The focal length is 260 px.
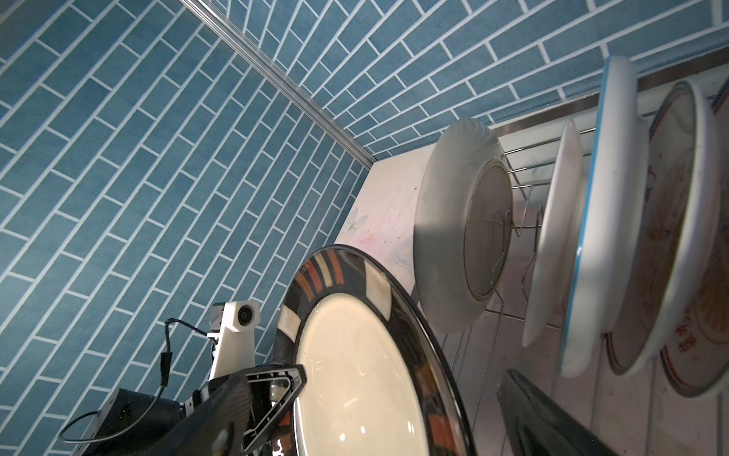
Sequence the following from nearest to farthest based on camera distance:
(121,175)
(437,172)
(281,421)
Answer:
(437,172) → (281,421) → (121,175)

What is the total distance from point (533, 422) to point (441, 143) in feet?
0.601

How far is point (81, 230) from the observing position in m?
0.530

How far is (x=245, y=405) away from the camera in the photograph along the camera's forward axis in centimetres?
9.1

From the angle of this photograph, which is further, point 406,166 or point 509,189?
point 406,166

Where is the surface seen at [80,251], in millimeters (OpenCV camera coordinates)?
(-604, 24, 530)

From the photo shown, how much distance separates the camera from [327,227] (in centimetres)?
83.6

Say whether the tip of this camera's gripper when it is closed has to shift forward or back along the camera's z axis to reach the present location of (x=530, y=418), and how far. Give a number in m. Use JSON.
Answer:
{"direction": "back", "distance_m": 0.020}

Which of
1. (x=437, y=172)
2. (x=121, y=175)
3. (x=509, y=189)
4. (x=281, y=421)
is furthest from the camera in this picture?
(x=121, y=175)

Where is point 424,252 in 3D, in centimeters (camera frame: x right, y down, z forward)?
(4.2, 1.0, 20.2)

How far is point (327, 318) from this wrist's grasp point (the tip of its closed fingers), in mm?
112

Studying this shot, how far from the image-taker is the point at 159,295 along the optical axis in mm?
605

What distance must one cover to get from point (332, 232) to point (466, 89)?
53.2cm

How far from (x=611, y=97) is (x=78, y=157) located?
2.698 feet

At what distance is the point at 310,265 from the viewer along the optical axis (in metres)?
0.202

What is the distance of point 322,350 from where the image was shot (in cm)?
21.0

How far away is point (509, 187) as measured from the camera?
275 mm

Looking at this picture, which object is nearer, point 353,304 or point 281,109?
point 353,304

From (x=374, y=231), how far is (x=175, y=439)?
585 millimetres

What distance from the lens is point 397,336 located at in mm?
128

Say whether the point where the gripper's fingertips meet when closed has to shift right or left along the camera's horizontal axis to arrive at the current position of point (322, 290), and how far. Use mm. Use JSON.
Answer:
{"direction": "left", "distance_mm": 36}

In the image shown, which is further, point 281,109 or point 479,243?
point 281,109

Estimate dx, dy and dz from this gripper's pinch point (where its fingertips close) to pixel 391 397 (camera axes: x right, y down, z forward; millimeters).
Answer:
(13, 32, 48)

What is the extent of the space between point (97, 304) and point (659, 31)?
1035mm

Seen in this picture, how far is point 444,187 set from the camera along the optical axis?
20.2 centimetres

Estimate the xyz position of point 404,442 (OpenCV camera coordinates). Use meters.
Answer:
(0.017, 0.099, 0.133)

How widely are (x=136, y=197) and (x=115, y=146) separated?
0.347 feet
